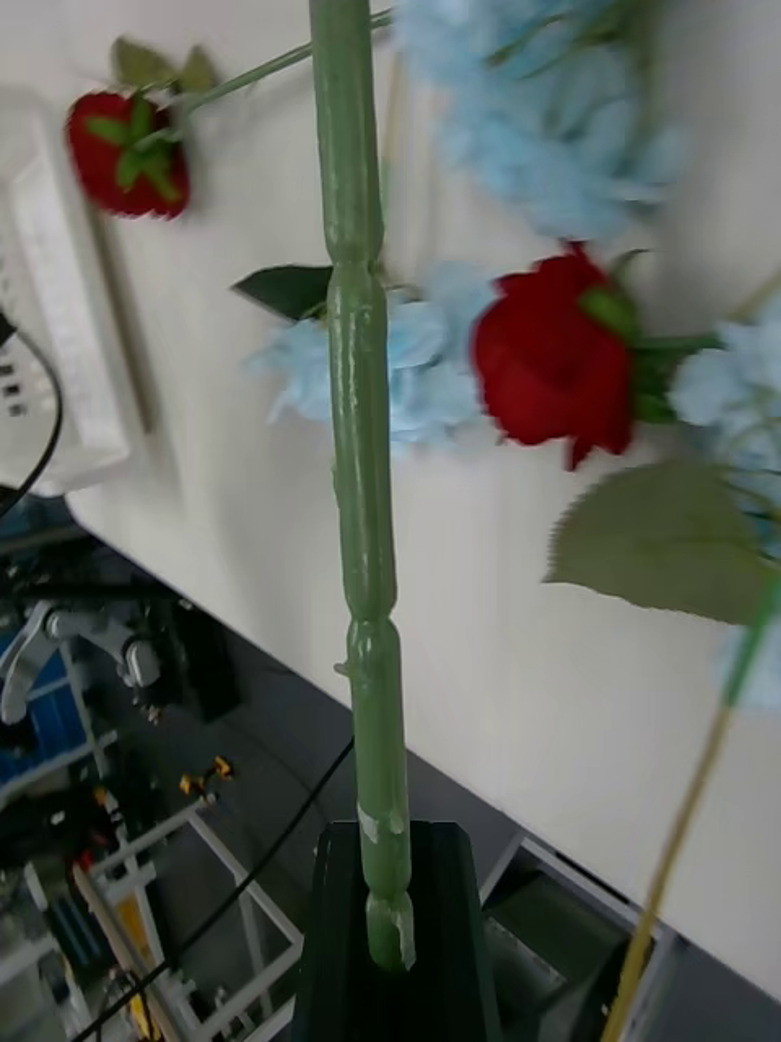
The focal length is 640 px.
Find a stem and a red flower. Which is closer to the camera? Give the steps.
Stem: pixel (687, 816), depth ≈ 33.0 cm
Red flower: pixel (536, 360), depth ≈ 23.7 cm
Depths: 23.7 < 33.0
Closer to the camera: red flower
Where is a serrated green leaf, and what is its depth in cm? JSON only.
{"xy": [676, 533], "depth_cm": 24.8}
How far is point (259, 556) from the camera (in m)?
0.61
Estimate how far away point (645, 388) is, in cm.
24.3
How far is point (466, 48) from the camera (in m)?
0.21
